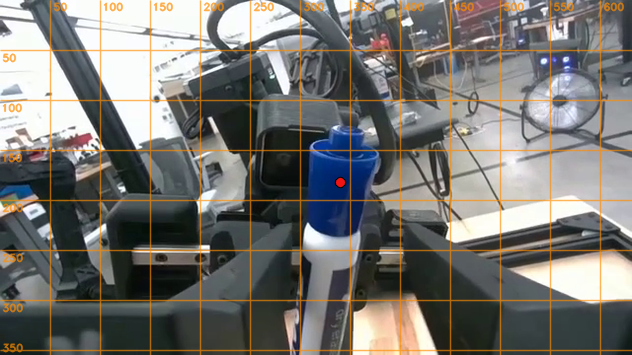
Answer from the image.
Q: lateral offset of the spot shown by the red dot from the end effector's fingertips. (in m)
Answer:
left: 0.004 metres
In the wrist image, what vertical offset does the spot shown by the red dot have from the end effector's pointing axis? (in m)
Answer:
up: 0.023 metres
